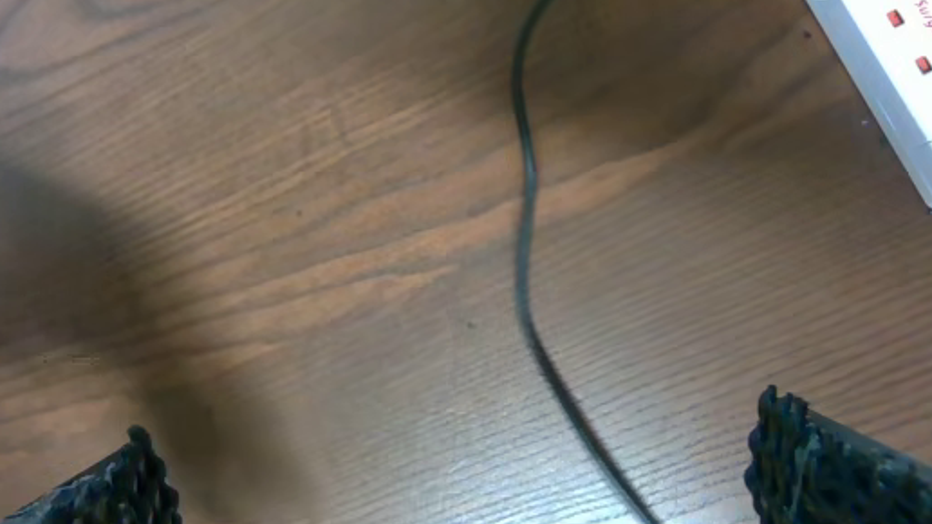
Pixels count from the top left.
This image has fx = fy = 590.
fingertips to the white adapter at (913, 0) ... 27.7 cm.
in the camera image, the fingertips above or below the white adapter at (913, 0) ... Below.
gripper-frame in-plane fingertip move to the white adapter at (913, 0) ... Right: 19.1 cm / up: 7.0 cm.
